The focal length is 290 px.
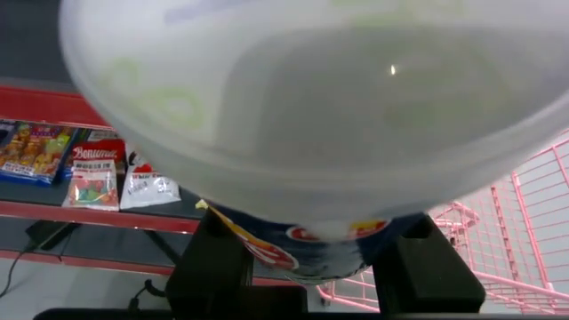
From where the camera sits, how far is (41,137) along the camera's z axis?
71.4cm

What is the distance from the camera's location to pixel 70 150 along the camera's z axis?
0.715m

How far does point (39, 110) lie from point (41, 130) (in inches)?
20.62

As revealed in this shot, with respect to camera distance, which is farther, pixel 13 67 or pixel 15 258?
pixel 15 258

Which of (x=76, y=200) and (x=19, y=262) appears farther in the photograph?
(x=19, y=262)

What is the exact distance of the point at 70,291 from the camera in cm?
102.2

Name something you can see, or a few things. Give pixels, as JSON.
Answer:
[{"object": "lidded can", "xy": [302, 116]}]

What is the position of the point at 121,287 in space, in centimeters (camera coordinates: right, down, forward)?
(-57.6, 45.6, 103.5)

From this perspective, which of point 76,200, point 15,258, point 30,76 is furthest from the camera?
point 15,258

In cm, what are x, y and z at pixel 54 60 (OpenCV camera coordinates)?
(-26.0, -11.4, 33.0)

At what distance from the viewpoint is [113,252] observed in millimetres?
1005

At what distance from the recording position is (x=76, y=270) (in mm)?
1048

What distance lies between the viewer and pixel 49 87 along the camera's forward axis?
1.013ft

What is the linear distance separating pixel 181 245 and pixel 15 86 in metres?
0.818

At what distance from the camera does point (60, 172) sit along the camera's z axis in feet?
2.272

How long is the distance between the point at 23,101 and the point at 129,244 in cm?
83.1

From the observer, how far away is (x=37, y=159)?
27.12 inches

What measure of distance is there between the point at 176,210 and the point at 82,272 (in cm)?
66.9
